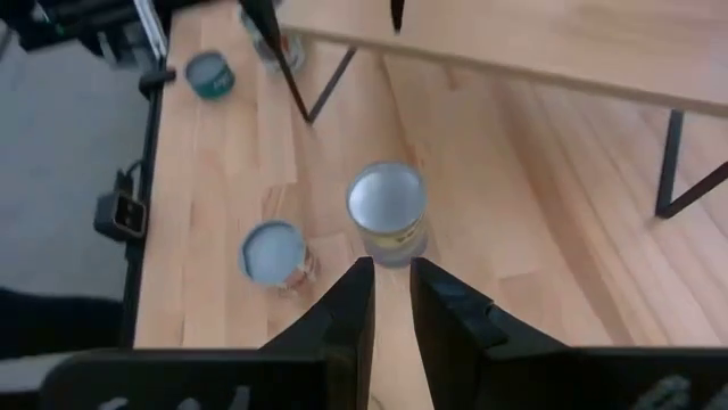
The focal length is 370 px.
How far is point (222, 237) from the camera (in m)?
0.42
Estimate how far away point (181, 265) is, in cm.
41.7
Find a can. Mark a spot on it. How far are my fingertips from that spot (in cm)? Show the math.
Where the fingertips would meet: pixel (397, 270), depth ≈ 10.9 cm
Can: pixel (385, 194), depth ≈ 30.4 cm
Ahead = object depth - fingertip depth = 30.4 - 10.9 = 19.5 cm
Right of the fingertips ≈ 0.9 cm
Down from the fingertips ≈ -2.9 cm
Distance = √(ahead² + right² + down²) = √(19.5² + 0.9² + (-2.9)²) = 19.7 cm
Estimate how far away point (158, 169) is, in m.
0.49
